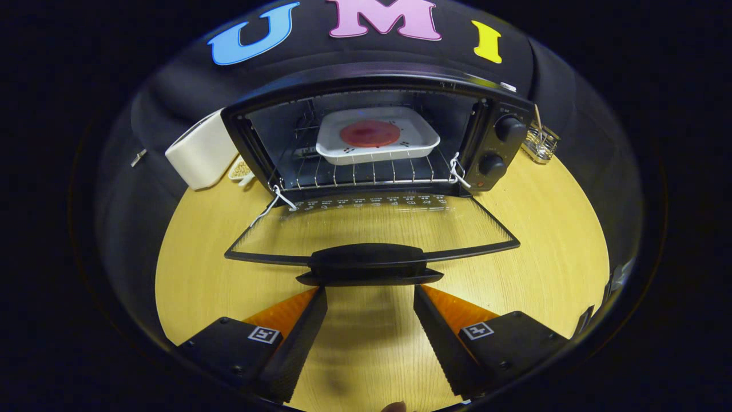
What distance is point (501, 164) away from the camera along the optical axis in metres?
0.18

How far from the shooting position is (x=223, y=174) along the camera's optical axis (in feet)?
1.11

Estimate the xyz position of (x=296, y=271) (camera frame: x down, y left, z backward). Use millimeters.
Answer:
(81, 90, -205)

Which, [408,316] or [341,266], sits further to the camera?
[408,316]

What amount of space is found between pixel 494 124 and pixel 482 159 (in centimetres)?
6.0

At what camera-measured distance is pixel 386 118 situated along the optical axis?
26.7cm

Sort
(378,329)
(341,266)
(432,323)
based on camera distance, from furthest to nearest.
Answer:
(378,329) > (341,266) > (432,323)

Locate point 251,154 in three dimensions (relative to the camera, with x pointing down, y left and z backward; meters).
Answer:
(-0.080, 0.140, -0.178)

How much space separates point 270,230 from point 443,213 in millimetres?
240

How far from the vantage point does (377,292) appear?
0.618 ft

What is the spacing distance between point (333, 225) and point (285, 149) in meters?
0.15

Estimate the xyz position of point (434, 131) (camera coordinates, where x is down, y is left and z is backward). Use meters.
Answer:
(-0.126, -0.085, -0.220)

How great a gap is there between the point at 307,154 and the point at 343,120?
88mm

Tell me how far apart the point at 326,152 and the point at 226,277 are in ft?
0.80

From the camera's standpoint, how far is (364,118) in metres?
0.27

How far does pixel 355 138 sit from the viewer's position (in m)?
0.23

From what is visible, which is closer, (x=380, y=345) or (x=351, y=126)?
(x=380, y=345)

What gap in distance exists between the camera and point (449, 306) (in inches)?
4.01

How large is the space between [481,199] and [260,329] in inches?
12.60

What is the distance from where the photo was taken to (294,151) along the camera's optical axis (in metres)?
0.27

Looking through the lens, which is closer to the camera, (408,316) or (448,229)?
(408,316)

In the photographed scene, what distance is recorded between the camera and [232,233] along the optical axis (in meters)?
0.24

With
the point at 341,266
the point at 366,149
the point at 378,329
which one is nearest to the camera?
the point at 341,266
